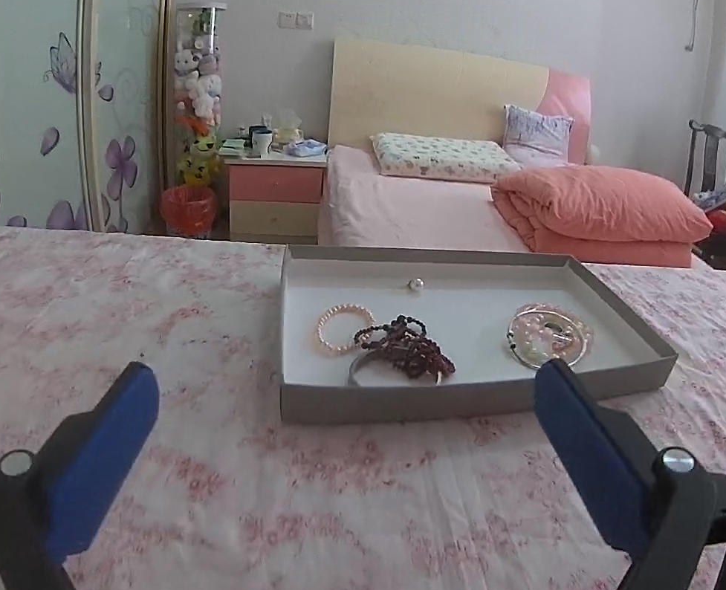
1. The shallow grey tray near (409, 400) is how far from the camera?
In this image, the depth of the shallow grey tray near (409, 400) is roughly 28.6cm.
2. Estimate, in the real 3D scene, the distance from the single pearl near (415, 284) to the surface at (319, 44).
The single pearl near (415, 284) and the surface at (319, 44) sit about 203.3cm from each other.
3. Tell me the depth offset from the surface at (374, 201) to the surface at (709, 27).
Measured from the camera, the surface at (709, 27) sits behind the surface at (374, 201) by 46.9cm.
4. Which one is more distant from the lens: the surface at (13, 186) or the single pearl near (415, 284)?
From the camera's viewpoint, the farther of the surface at (13, 186) and the single pearl near (415, 284) is the surface at (13, 186).
